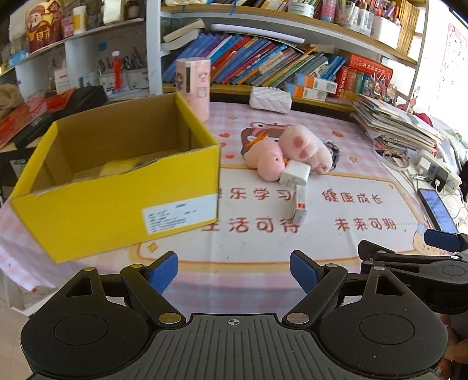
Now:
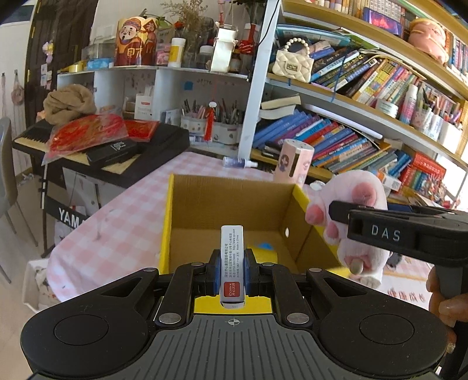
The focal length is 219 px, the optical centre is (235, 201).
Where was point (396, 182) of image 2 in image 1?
[331, 84]
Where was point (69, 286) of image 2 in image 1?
[13, 263]
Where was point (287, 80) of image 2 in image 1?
[183, 8]
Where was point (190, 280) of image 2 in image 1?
on the gripper
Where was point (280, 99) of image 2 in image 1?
[182, 28]
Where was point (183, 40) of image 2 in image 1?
[84, 7]
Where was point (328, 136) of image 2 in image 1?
[241, 51]
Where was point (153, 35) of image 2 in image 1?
[58, 13]
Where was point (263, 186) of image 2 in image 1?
[140, 104]
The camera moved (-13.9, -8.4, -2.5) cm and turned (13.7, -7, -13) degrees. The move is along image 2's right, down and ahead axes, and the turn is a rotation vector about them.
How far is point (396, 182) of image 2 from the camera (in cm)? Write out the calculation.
Match in image 1: (331, 84)
Lens distortion: too large to triangulate
Estimated depth ~ 65.6 cm
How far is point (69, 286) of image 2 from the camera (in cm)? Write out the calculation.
Match in image 1: (13, 263)
Lens distortion: too large to triangulate
Estimated depth ~ 33.1 cm
